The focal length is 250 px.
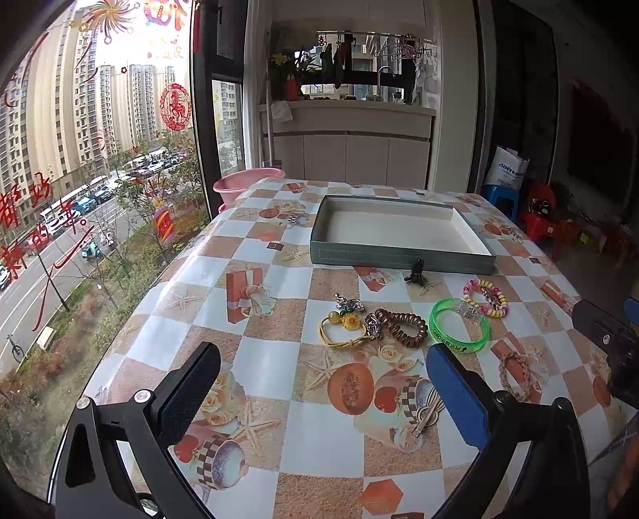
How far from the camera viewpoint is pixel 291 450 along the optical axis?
6.11 inches

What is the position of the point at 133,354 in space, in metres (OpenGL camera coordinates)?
(-0.207, -0.090, -0.201)

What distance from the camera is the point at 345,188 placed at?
664 millimetres

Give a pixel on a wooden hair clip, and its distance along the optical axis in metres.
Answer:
[429,411], 0.176 metres

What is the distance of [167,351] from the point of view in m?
0.214

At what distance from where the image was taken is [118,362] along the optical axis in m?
0.189

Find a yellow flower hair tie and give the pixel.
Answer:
[344, 325]

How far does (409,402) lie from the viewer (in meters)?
0.187

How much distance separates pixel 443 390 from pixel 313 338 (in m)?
0.177

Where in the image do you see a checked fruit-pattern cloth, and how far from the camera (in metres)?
(272, 359), 0.228 metres

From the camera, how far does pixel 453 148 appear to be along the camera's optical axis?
128.5cm

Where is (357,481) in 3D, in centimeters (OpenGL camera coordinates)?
(2.6, -15.4, -13.3)

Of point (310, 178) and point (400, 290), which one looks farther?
point (310, 178)

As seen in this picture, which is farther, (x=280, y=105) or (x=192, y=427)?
(x=280, y=105)

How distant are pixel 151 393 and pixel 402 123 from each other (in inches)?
68.52

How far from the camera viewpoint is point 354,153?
1.525 meters

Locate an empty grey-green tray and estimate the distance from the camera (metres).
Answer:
[399, 262], 0.341 metres

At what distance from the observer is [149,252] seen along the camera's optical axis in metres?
0.863

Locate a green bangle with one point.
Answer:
(459,325)

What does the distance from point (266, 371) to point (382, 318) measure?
5.04 inches

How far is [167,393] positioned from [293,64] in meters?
1.977

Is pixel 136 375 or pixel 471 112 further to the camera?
pixel 471 112

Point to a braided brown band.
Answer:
(515, 371)
